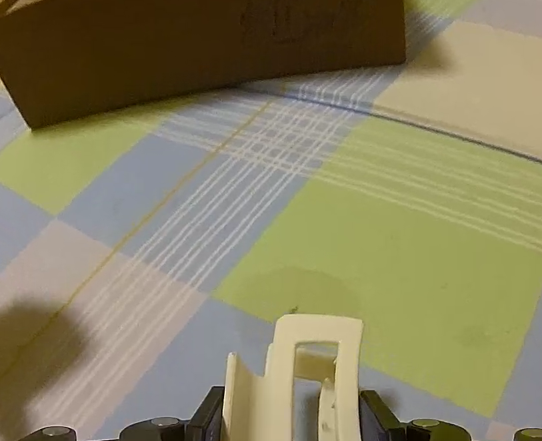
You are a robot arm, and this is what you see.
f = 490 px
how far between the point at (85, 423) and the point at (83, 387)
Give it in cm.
About 2.1 cm
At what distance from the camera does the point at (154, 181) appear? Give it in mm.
About 332 mm
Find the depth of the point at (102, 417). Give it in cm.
About 21.3 cm
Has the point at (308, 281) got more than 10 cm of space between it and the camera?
Yes
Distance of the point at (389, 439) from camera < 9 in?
Yes
